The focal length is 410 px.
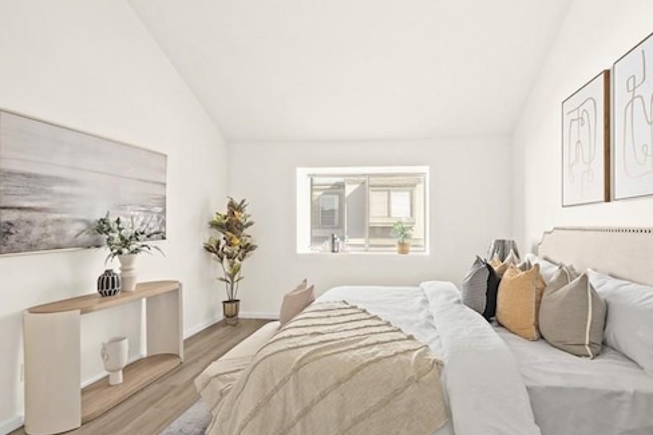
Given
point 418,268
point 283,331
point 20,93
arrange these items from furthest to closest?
1. point 418,268
2. point 20,93
3. point 283,331

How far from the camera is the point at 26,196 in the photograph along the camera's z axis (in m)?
2.63

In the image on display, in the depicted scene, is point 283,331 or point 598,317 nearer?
point 598,317

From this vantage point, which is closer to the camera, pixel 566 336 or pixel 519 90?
pixel 566 336

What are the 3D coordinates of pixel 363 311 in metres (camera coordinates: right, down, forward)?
(0.23, 0.57, 2.44)

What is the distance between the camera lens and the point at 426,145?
4851mm

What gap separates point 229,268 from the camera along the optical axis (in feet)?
16.6

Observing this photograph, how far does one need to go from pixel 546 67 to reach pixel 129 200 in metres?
3.81

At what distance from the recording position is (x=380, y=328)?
209cm

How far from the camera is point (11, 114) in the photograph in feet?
8.33

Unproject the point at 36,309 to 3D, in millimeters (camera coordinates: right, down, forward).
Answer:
(-1707, 551, 2590)

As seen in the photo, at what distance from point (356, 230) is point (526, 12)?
3.15 meters

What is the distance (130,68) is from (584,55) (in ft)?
11.7

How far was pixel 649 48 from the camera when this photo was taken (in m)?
2.00

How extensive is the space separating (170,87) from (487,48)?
301cm

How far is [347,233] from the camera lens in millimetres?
5474

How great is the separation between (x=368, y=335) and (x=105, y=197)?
2.39m

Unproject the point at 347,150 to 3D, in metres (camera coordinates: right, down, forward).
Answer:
(0.28, -0.83, 5.08)

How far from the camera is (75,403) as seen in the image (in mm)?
2497

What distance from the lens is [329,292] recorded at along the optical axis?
10.2ft

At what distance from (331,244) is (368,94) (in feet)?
6.69

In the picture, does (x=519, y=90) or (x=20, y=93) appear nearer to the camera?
(x=20, y=93)

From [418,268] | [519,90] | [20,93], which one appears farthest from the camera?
[418,268]
